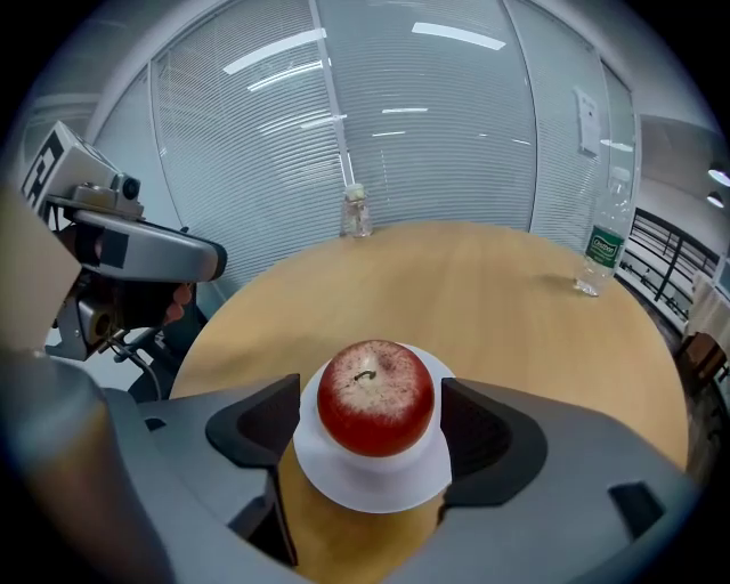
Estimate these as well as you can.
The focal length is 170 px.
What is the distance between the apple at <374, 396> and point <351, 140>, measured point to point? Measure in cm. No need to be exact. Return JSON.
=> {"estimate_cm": 88}
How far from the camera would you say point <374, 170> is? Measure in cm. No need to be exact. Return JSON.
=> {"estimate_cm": 67}
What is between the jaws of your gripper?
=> A red apple on a white plate
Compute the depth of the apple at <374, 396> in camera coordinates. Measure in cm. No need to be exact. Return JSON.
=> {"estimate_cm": 7}
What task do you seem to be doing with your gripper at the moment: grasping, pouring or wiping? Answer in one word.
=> Grasping
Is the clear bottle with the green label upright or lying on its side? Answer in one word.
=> Upright
